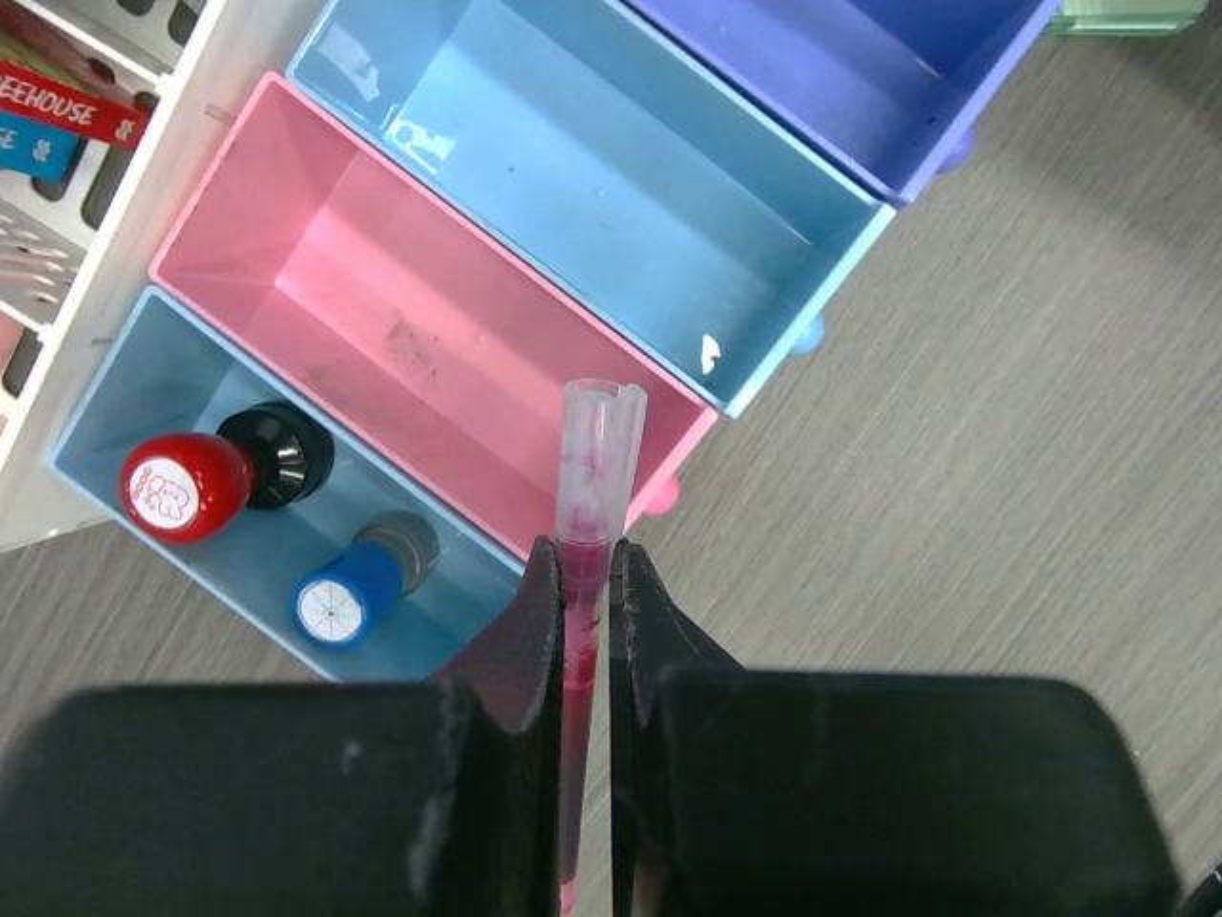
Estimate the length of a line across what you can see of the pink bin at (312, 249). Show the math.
Real size ≈ 16.6 cm
Edge pixels: (209, 173), (645, 504)
Apparent size = √((645 - 209)² + (504 - 173)²) = 547 px
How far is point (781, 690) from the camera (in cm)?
3.4
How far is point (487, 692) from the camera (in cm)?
7.7
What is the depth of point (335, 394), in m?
0.244
